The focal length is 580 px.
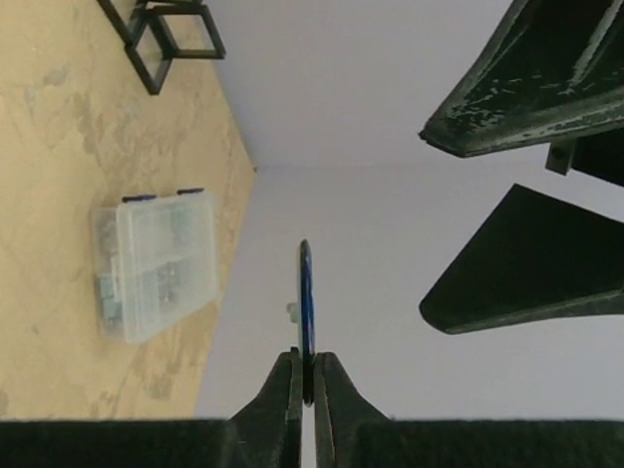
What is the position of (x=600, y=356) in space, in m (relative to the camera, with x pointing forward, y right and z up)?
(0.733, 0.366, -0.155)

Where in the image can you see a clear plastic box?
(156, 262)

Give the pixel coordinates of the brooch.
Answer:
(304, 288)

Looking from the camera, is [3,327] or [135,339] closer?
[3,327]

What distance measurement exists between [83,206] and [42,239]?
6.4 cm

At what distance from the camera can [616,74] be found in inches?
5.36

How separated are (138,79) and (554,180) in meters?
0.620

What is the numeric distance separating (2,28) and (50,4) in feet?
0.218

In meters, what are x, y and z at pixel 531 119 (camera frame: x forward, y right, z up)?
(0.132, 0.051, 0.027)

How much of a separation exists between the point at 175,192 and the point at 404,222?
0.367m

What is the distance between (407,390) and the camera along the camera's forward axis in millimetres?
745

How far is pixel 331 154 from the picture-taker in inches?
38.69

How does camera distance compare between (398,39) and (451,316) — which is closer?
(451,316)

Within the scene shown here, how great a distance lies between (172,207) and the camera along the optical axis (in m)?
0.623

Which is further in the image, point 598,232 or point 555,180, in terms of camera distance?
point 555,180

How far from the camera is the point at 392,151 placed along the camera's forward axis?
95.7 cm

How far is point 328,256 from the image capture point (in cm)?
88.8

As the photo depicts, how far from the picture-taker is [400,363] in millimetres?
768

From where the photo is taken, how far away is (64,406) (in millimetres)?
514
